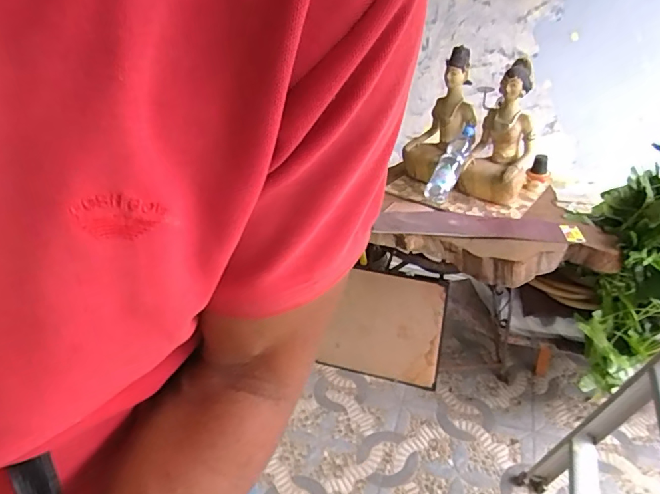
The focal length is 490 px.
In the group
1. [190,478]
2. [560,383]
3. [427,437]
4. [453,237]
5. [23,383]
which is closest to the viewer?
[23,383]

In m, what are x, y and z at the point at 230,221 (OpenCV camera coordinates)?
(-0.043, -0.011, 0.215)

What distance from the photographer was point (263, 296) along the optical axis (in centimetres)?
25.7

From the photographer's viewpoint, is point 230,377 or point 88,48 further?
point 230,377

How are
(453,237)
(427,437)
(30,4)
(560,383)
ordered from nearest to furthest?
(30,4)
(453,237)
(427,437)
(560,383)

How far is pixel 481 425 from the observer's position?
140.6 cm

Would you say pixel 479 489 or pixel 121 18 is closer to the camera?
pixel 121 18

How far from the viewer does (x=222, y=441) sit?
0.30 meters

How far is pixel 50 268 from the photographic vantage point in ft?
0.64

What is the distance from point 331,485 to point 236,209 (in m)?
1.26

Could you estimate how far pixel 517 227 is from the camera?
1.27m

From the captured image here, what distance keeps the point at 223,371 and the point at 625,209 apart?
1.31 m

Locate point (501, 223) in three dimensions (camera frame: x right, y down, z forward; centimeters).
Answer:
(46.1, -6.2, 127.4)

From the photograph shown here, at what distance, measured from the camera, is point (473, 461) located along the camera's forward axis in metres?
1.32

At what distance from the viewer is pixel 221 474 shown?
0.967 ft

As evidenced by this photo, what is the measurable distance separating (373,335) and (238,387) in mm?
1269

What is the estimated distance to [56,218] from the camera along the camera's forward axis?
18.2 centimetres

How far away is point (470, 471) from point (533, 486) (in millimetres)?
162

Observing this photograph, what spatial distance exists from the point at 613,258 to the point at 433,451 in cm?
71.1

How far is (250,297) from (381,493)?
1.19 meters

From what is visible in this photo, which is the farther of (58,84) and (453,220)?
(453,220)

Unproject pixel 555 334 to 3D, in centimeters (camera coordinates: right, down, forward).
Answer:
(69.1, 27.0, 144.2)

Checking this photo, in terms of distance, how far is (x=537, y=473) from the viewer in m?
1.20
